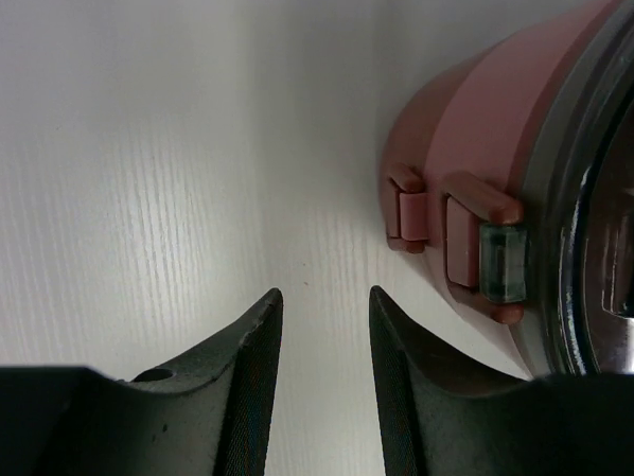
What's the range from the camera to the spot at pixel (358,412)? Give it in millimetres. 298
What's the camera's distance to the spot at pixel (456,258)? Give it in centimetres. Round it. 12
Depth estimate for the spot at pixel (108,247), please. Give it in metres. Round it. 0.24
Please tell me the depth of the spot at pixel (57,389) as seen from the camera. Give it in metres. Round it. 0.03
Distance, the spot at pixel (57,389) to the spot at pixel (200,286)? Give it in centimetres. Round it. 23
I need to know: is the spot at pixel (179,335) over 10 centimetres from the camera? Yep.
